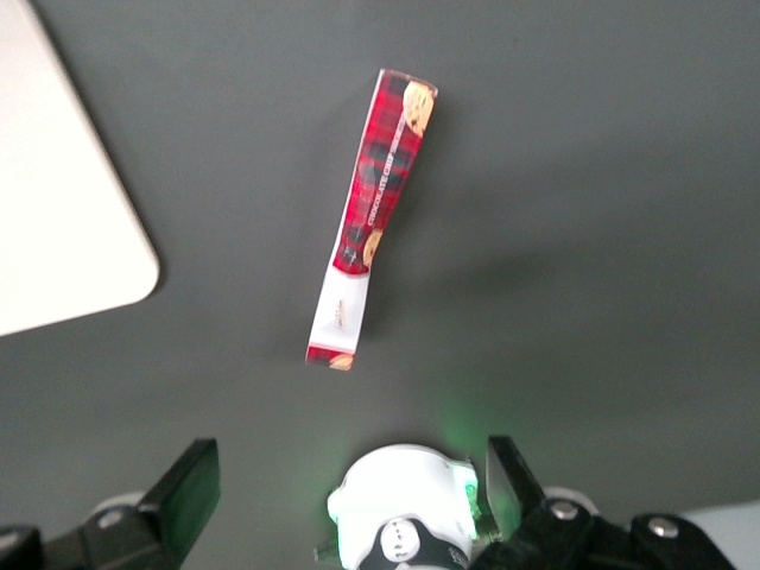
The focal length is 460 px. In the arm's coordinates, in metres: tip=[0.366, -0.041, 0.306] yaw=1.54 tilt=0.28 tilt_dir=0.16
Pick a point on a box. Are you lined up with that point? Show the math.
Box: pixel (369, 220)
Going straight down, the gripper lands at: (349, 234)
Error right in the picture ≈ 0.017 m
Error up in the picture ≈ 0.013 m
Picture right, in the arm's axes = (cos(yaw), sin(yaw)) = (cos(1.54), sin(1.54)) = (0.031, 1.000)
Picture up, in the arm's axes = (-sin(yaw), cos(yaw)) = (-1.000, 0.031)
Move = error right × picture right + error up × picture up = 0.017 × (0.031, 1.000) + 0.013 × (-1.000, 0.031) = (-0.012, 0.017) m
Target = tip + move = (0.366, -0.041) + (-0.012, 0.017) = (0.354, -0.024) m
Length of the move = √((-0.012)² + 0.017²) = 0.021 m
Lined up (within 0.02 m)? 0.021 ≥ 0.02, so no
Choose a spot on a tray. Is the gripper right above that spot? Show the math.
Tray: pixel (71, 226)
Going straight down, the gripper lands at: (349, 234)
Error right in the picture ≈ -0.264 m
Error up in the picture ≈ -0.008 m
Picture right, in the arm's axes = (cos(yaw), sin(yaw)) = (cos(1.54), sin(1.54)) = (0.031, 1.000)
Picture up, in the arm's axes = (-sin(yaw), cos(yaw)) = (-1.000, 0.031)
Move = error right × picture right + error up × picture up = -0.264 × (0.031, 1.000) + (-0.008) × (-1.000, 0.031) = (0.000, -0.264) m
Target = tip + move = (0.366, -0.041) + (0.000, -0.264) = (0.366, -0.305) m
Length of the move = √(0.000² + (-0.264)²) = 0.264 m
Lined up (within 0.02 m)? 0.264 ≥ 0.02, so no
